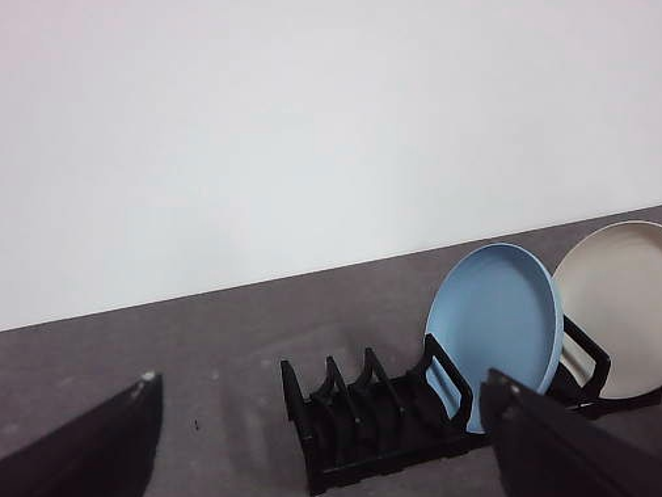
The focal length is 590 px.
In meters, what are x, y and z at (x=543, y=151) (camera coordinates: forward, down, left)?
(0.951, -0.152, -0.334)

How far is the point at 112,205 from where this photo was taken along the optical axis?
826 mm

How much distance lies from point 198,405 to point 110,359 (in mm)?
163

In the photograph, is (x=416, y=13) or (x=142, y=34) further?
(x=416, y=13)

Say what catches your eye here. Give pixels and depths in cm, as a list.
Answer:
- rack (386, 416): 65.0 cm

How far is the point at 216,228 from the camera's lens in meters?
0.882

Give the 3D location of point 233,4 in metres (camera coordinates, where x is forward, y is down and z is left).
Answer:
(0.760, -0.305, 0.122)

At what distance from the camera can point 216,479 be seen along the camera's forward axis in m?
0.606

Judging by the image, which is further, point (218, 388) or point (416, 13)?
point (416, 13)

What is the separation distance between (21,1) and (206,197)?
0.319 m

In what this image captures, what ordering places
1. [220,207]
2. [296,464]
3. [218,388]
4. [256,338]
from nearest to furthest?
[296,464]
[218,388]
[256,338]
[220,207]

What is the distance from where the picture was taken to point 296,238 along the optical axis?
36.33 inches

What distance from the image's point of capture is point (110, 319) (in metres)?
0.869

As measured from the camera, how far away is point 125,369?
76.6 cm

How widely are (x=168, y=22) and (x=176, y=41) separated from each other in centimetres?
2.2

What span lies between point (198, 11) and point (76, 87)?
18.0 cm

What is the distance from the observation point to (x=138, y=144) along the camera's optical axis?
0.801m

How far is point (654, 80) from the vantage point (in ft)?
3.077
